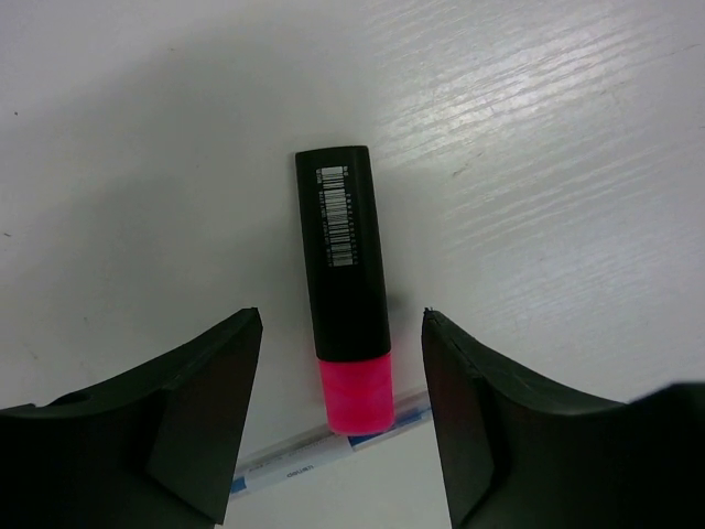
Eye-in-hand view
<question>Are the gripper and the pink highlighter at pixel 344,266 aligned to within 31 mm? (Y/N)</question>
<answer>Y</answer>
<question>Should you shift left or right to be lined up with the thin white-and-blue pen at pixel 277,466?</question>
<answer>left</answer>
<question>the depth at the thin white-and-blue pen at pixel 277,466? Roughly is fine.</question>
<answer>183 mm</answer>
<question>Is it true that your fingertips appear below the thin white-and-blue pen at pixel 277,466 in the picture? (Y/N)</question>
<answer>N</answer>
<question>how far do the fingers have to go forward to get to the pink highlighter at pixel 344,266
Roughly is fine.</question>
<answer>10 mm</answer>
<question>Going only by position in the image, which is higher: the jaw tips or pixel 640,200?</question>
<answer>pixel 640,200</answer>
